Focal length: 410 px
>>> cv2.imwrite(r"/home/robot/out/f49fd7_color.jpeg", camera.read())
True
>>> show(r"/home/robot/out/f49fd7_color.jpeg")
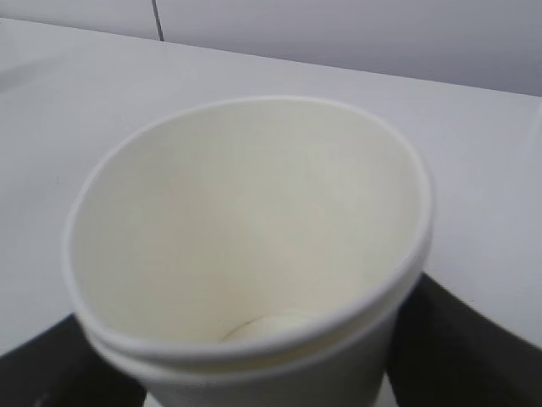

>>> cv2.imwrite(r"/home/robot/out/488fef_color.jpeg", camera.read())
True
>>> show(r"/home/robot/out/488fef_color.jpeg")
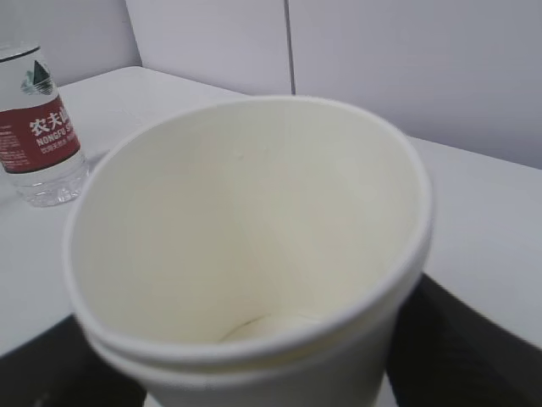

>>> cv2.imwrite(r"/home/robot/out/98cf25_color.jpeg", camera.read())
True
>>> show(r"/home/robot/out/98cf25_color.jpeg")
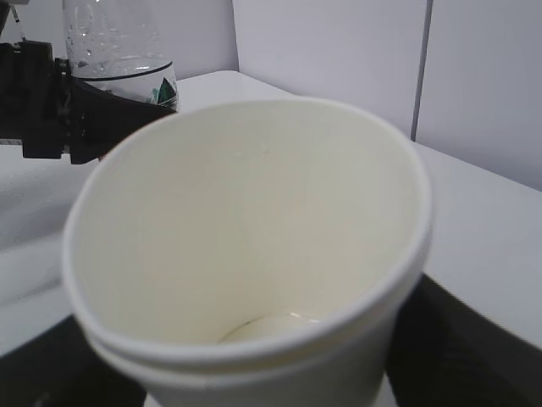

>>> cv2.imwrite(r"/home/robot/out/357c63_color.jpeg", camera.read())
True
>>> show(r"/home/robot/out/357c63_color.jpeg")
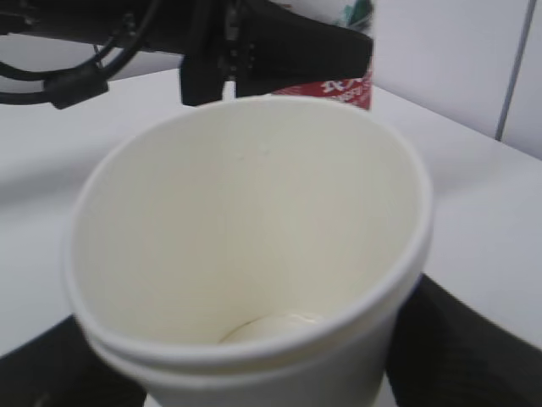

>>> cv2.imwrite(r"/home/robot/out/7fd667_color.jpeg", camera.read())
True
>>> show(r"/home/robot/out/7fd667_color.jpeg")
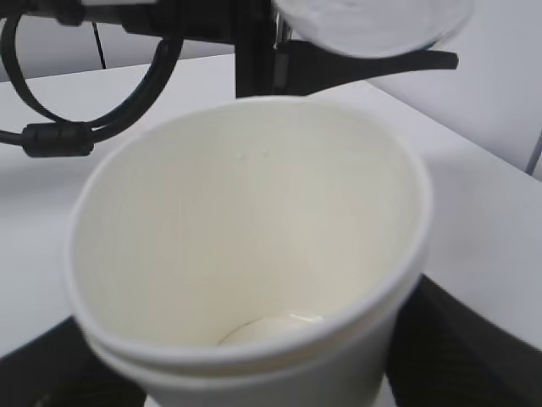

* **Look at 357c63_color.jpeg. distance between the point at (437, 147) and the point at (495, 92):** 79 mm
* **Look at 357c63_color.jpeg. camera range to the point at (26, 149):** 499 mm
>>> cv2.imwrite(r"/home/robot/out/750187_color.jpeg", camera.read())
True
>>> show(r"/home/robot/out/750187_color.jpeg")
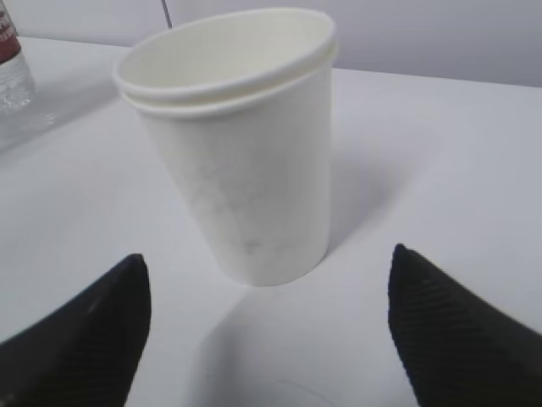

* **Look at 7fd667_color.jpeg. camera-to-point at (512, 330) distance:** 222 mm
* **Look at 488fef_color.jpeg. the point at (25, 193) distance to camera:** 378 mm
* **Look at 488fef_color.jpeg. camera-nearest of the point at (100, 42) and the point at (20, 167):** the point at (20, 167)
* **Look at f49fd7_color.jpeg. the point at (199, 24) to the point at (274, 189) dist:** 392 mm
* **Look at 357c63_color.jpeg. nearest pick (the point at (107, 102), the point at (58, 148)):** the point at (58, 148)
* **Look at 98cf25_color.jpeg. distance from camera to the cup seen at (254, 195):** 130 mm
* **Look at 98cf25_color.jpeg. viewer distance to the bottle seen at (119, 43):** 289 mm
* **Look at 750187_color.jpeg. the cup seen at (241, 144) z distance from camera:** 120 mm
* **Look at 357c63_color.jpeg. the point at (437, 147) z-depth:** 415 mm
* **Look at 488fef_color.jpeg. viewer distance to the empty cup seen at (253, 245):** 140 mm
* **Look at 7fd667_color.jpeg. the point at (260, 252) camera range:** 137 mm
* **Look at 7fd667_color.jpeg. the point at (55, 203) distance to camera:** 336 mm
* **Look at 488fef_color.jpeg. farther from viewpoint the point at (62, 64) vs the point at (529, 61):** the point at (62, 64)
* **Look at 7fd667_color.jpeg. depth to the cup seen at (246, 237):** 134 mm
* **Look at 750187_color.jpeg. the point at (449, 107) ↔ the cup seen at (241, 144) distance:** 185 mm
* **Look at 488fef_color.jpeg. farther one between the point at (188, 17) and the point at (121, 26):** the point at (121, 26)
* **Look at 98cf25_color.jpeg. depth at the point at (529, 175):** 380 mm
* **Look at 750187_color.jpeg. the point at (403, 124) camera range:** 252 mm
